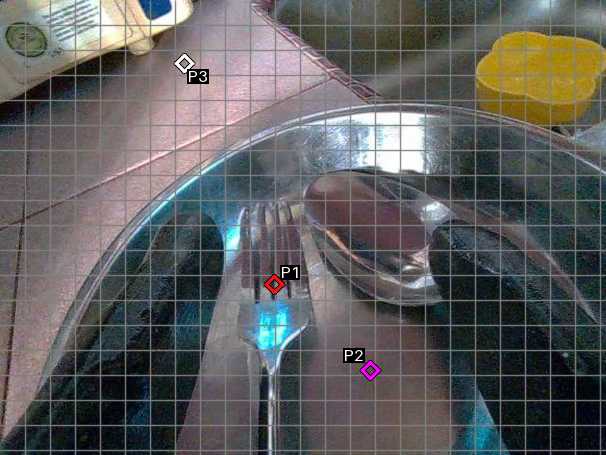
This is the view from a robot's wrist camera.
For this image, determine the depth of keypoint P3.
26.8 cm
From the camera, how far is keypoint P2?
11.2 cm
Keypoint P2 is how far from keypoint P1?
3.9 cm
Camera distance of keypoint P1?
12.2 cm
